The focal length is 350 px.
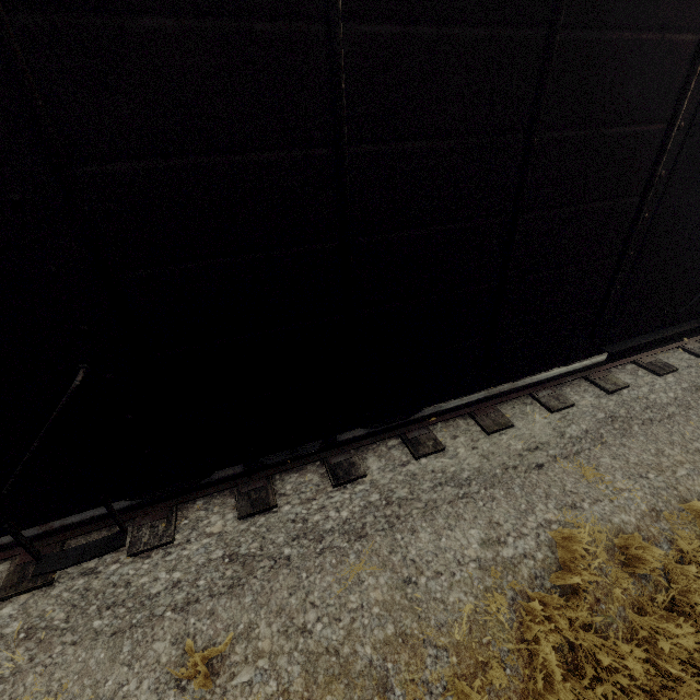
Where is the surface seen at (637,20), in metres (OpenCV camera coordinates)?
(1.78, -2.04, 2.17)

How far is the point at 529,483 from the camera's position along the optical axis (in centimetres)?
403

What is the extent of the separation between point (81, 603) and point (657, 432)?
667cm

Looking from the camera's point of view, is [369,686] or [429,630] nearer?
[369,686]

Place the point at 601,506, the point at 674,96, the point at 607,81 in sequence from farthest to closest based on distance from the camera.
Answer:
the point at 601,506, the point at 674,96, the point at 607,81

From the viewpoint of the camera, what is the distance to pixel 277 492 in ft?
12.8

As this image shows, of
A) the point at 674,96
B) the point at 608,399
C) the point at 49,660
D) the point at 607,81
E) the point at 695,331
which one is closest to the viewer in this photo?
the point at 607,81

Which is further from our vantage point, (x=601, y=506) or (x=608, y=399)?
(x=608, y=399)

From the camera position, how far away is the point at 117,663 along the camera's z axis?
2.82 m

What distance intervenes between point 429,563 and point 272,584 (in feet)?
4.87

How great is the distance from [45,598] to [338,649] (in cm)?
263

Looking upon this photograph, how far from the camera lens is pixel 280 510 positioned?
373cm

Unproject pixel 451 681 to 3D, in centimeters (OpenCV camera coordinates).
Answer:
(81, 266, 280)

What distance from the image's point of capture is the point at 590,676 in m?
2.76

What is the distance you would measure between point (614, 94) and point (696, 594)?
428 cm

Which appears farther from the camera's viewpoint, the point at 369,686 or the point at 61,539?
the point at 61,539

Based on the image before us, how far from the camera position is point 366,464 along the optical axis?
418 cm

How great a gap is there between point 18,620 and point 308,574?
248 centimetres

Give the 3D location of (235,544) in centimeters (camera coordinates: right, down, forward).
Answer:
(-113, 192, 346)

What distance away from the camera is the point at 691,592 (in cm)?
325

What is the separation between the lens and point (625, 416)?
15.5ft

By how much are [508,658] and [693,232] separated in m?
4.22

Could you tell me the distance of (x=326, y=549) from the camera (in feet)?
11.5
